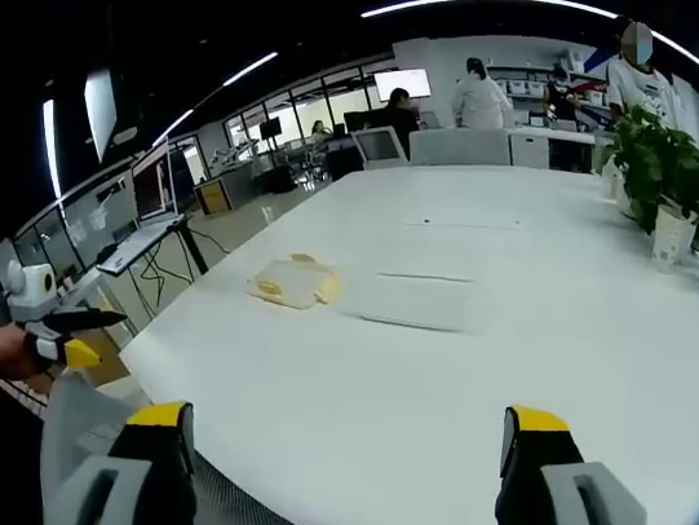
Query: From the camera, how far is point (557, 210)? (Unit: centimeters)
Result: 51.9 centimeters
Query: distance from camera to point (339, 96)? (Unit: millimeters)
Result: 4855 millimeters
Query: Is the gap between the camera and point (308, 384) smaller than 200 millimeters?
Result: nope
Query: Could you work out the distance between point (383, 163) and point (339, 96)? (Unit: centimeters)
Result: 365.7 centimeters
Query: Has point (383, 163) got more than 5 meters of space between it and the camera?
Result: nope
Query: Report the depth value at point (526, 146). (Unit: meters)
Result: 2.006 meters
